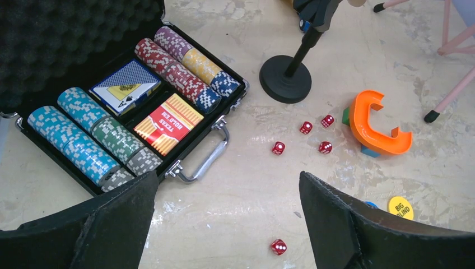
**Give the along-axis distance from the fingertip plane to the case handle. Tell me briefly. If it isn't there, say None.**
About 147 millimetres, forward only.

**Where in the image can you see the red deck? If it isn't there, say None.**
(x=168, y=124)

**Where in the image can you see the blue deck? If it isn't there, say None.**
(x=125, y=86)

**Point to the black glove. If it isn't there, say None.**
None

